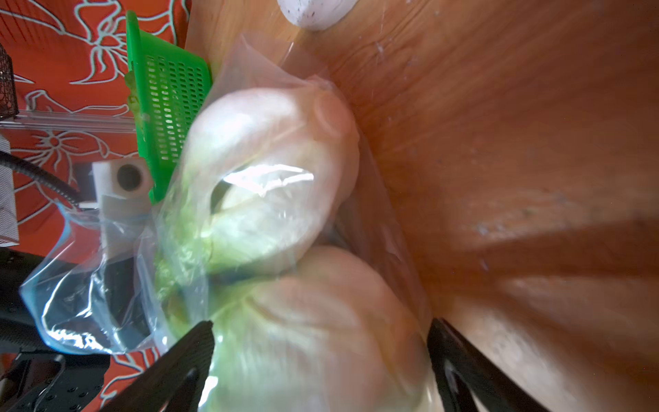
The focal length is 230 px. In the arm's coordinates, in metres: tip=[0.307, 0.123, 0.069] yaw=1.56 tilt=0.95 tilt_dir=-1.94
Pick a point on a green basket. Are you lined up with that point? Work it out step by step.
Green basket: pixel (170, 88)
Going straight down, the gripper lands at: (323, 332)
Error right in the image ≈ -0.332 m
Error up in the image ≈ 0.152 m
Image right, in the arm's axes = (cos(yaw), sin(yaw)) = (cos(1.56), sin(1.56)) = (0.011, 1.000)
Image up, in the arm's axes = (-sin(yaw), cos(yaw)) = (-1.000, 0.011)
Move = error right × image right + error up × image up = -0.332 × (0.011, 1.000) + 0.152 × (-1.000, 0.011) = (-0.156, -0.330) m
Goal = tip + move = (0.307, 0.123) + (-0.156, -0.330) = (0.151, -0.207) m
Length of the move = √((-0.156)² + (-0.330)²) = 0.365 m
Lined up (within 0.02 m)? 0.365 ≥ 0.02, so no
